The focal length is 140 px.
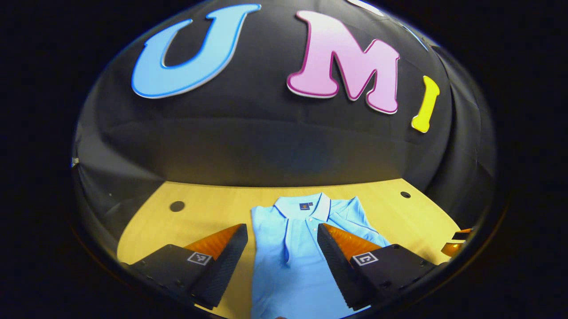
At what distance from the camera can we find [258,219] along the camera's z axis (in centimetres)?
30.2

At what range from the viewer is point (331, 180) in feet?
1.472

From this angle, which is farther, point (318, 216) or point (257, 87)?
point (318, 216)

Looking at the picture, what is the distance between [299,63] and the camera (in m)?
0.221

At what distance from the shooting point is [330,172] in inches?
16.69

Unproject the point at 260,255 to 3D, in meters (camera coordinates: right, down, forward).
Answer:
(-0.050, 0.198, 0.211)

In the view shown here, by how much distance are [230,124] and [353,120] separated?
292mm

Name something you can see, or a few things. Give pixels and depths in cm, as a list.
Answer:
- sleeve [355, 217]: 32.5 cm
- light-blue short-sleeved polo shirt [290, 261]: 20.5 cm
- pale wooden table [208, 208]: 31.8 cm

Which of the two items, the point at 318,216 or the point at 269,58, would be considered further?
the point at 318,216

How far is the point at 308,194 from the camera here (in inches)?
17.16

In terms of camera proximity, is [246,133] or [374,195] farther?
[374,195]

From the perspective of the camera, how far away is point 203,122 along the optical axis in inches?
10.30

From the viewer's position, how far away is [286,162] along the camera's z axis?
1.226 feet

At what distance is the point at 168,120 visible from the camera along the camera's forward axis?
232mm

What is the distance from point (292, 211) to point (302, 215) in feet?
0.095

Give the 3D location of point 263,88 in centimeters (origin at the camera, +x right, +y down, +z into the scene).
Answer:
(-4.5, -16.4, 24.4)

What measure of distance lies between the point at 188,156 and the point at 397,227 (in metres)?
0.619

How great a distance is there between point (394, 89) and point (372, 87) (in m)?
0.100
